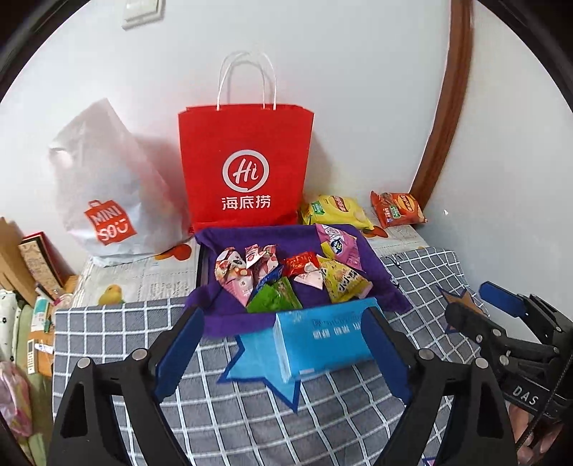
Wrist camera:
From the camera's point of view, is the spot at [312, 98] or the spot at [294, 374] farther away?
(a) the spot at [294, 374]
(b) the spot at [312, 98]
Answer: b
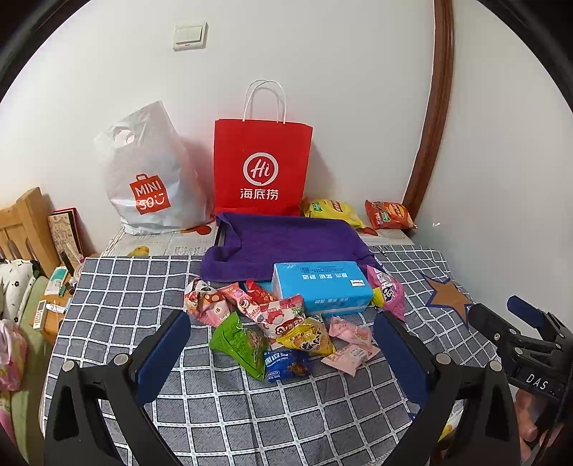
From the camera's point of view, is the spot at [163, 172] or the spot at [322, 246] farther away?
(a) the spot at [322, 246]
(b) the spot at [163, 172]
Answer: a
